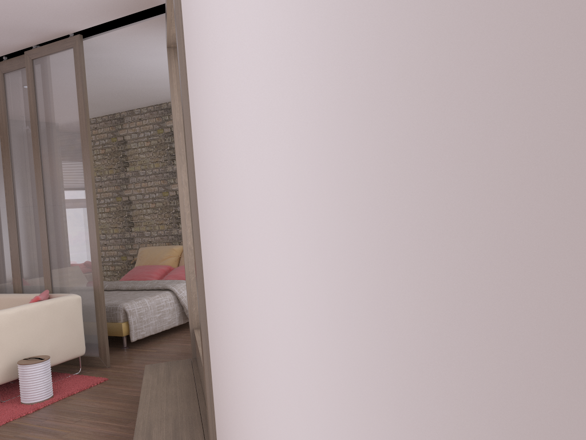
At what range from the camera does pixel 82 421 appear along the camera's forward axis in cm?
359

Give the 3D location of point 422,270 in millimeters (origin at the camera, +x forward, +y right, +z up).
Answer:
(283, 72, -28)

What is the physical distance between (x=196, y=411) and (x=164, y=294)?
3282 mm

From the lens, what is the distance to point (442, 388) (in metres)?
0.27

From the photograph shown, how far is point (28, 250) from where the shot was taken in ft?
17.8

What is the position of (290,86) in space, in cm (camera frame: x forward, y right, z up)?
(53, 0, 14)

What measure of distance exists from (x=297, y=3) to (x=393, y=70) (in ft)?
0.73

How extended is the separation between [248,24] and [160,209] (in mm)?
7711

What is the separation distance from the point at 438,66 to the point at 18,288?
614 centimetres

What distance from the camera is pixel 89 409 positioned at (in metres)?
3.82

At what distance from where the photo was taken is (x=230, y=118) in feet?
3.26

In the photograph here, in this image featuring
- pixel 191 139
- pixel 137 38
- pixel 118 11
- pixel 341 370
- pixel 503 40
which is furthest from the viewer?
pixel 137 38

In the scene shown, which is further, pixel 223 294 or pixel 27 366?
pixel 27 366

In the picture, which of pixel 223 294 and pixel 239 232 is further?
pixel 223 294

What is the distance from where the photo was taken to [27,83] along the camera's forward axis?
521cm

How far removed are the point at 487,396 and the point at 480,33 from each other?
0.16 metres

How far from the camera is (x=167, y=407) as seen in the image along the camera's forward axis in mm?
3073

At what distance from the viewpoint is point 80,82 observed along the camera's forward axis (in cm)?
488

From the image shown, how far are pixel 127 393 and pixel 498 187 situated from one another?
4396 mm

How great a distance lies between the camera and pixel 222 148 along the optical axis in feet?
3.83

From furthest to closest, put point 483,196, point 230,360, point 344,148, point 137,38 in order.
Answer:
point 137,38
point 230,360
point 344,148
point 483,196

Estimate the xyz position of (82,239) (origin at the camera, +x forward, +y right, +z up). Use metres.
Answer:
(4.99, -2.07, -0.19)

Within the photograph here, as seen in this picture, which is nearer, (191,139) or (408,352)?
(408,352)
